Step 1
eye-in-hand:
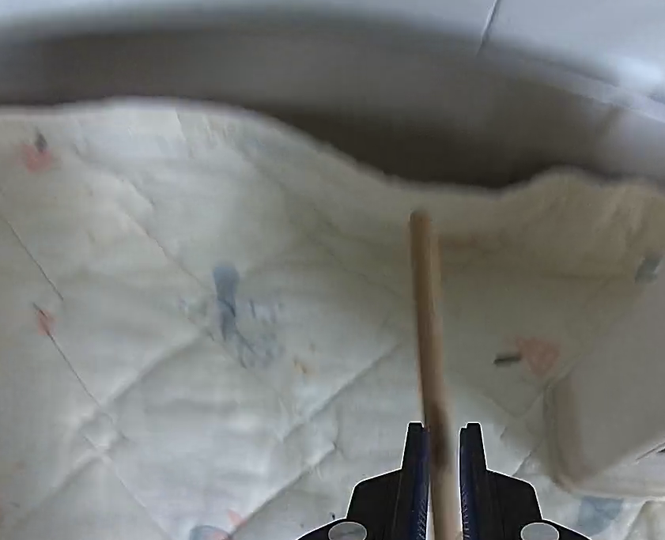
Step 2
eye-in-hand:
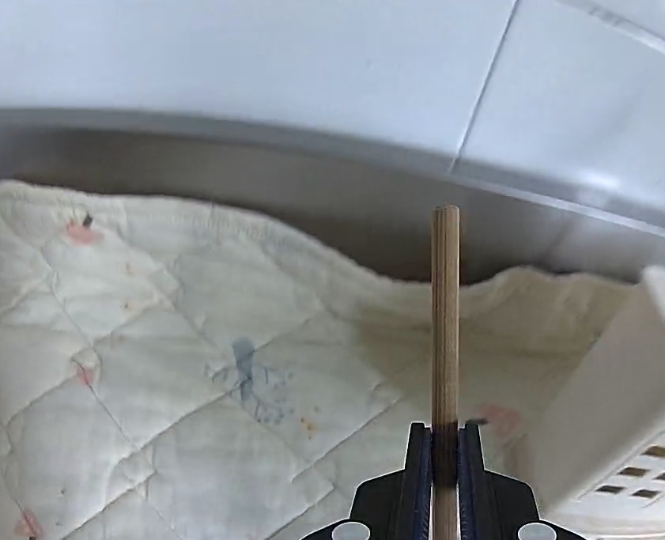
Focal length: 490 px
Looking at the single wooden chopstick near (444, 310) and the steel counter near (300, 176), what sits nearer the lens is the single wooden chopstick.
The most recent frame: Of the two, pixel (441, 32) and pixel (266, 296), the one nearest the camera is pixel (441, 32).
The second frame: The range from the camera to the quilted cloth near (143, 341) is 27.8 cm.
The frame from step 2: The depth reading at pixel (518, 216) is 26.6 cm.
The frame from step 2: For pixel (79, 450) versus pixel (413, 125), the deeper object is pixel (413, 125).
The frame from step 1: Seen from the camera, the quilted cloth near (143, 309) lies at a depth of 22.3 cm.
